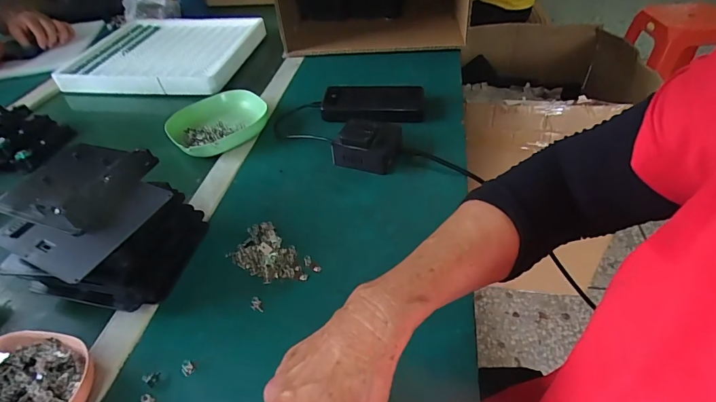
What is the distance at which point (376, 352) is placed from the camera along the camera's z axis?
0.789 feet

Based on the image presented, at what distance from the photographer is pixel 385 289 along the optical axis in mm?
265

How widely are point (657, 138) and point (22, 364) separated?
493mm

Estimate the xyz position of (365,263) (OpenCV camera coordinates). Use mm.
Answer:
(7, 65, 425)

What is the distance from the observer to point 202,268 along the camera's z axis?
0.427 meters

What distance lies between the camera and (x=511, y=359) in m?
1.077

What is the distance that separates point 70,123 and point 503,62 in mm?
1149

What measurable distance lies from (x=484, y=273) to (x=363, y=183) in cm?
25.4

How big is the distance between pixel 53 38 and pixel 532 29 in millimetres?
1208

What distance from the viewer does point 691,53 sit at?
4.899 ft

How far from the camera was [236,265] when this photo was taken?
42.7 cm

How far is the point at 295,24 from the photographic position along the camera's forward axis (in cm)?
87.3

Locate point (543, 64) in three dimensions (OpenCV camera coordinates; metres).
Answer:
(0.570, -0.422, 1.251)

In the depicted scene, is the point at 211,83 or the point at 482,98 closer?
the point at 211,83

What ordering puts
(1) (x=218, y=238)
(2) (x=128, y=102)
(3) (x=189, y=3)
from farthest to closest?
1. (3) (x=189, y=3)
2. (2) (x=128, y=102)
3. (1) (x=218, y=238)

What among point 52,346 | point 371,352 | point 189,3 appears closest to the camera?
point 371,352

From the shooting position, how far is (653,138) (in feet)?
0.777

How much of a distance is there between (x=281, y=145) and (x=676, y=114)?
0.459 metres

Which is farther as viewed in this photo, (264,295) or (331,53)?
(331,53)

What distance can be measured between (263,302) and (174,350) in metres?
0.085

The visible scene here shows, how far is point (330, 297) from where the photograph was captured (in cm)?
40.0

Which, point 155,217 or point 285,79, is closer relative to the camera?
point 155,217

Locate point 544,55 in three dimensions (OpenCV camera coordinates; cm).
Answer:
(56.5, -44.1, 123.0)
